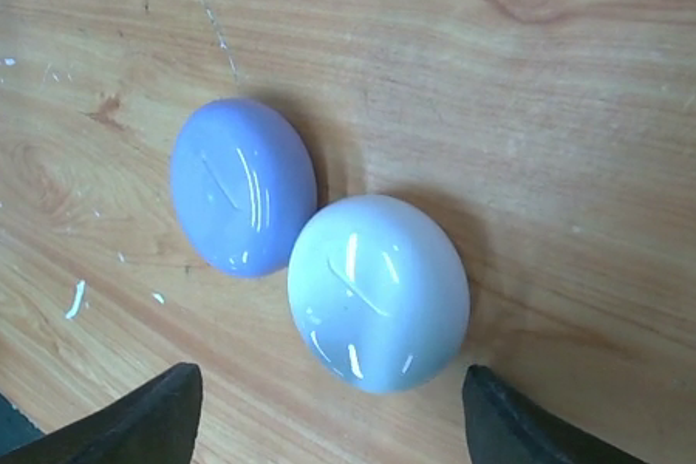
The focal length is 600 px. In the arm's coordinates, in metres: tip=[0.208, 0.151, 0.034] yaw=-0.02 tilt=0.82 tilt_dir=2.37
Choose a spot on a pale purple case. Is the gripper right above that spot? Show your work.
Pale purple case: at (243, 186)
Where the gripper would land: (345, 373)
Error right in the picture ≈ -0.030 m
Error up in the picture ≈ 0.044 m
Picture right, in the arm's axes = (cos(yaw), sin(yaw)) = (cos(-0.02), sin(-0.02)) = (1.000, -0.020)
Picture up, in the arm's axes = (-sin(yaw), cos(yaw)) = (0.020, 1.000)
Move = error right · picture right + error up · picture up = -0.030 · (1.000, -0.020) + 0.044 · (0.020, 1.000) = (-0.029, 0.045) m
Goal = tip + move = (0.208, 0.151) + (-0.029, 0.045) = (0.179, 0.196) m
Length of the move = √((-0.029)² + 0.045²) = 0.054 m
Lined up (within 0.02 m)? 0.054 ≥ 0.02, so no
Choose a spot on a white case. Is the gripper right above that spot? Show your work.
White case: at (378, 291)
Where the gripper would land: (345, 373)
Error right in the picture ≈ 0.012 m
Error up in the picture ≈ 0.024 m
Picture right, in the arm's axes = (cos(yaw), sin(yaw)) = (cos(-0.02), sin(-0.02)) = (1.000, -0.020)
Picture up, in the arm's axes = (-sin(yaw), cos(yaw)) = (0.020, 1.000)
Move = error right · picture right + error up · picture up = 0.012 · (1.000, -0.020) + 0.024 · (0.020, 1.000) = (0.012, 0.024) m
Goal = tip + move = (0.208, 0.151) + (0.012, 0.024) = (0.220, 0.175) m
Length of the move = √(0.012² + 0.024²) = 0.027 m
Lined up (within 0.02 m)? 0.027 ≥ 0.02, so no
